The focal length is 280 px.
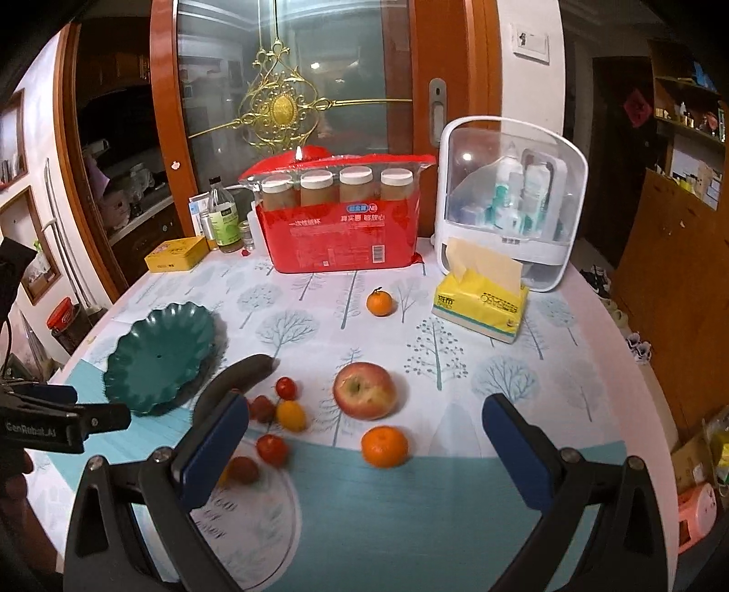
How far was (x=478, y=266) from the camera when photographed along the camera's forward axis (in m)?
0.387

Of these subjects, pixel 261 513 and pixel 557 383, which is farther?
pixel 557 383

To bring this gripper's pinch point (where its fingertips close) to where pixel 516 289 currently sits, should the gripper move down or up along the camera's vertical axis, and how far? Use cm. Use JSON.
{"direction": "up", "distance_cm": 7.2}

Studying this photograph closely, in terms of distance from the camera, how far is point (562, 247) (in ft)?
1.238

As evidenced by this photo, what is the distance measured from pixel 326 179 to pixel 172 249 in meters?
0.492

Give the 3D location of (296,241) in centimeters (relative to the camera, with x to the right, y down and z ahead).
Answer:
(-12.5, -13.1, 48.1)

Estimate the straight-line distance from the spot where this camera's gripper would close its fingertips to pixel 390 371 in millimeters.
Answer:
227

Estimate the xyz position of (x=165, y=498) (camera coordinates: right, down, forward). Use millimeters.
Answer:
(-54, 50, 48)

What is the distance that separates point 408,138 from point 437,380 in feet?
1.694

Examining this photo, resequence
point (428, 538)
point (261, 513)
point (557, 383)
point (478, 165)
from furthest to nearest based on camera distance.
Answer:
point (478, 165)
point (557, 383)
point (261, 513)
point (428, 538)

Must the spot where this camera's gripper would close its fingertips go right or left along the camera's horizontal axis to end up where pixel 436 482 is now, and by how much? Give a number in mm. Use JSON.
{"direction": "right", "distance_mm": 71}

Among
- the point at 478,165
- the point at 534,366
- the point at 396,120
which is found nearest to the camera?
the point at 534,366

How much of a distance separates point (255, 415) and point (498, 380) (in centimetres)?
30.2

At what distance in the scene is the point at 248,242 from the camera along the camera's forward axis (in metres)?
0.639

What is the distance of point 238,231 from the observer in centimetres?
62.8

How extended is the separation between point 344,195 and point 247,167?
1.252 ft

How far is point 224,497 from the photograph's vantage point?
0.223 meters

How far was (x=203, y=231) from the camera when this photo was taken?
0.639m

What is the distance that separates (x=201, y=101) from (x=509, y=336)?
34.89 inches

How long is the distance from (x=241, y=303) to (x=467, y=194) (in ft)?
1.477

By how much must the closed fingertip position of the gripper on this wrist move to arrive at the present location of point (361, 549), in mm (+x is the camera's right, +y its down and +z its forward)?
(-5, 181, 59)

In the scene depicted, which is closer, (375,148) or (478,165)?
(478,165)

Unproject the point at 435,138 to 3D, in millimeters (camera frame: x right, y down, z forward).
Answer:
(154, -382, 508)

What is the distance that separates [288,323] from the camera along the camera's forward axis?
43.1cm

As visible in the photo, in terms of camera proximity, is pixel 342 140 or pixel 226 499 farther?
pixel 342 140

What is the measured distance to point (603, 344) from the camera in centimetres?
34.6

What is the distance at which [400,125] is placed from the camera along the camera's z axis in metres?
0.519
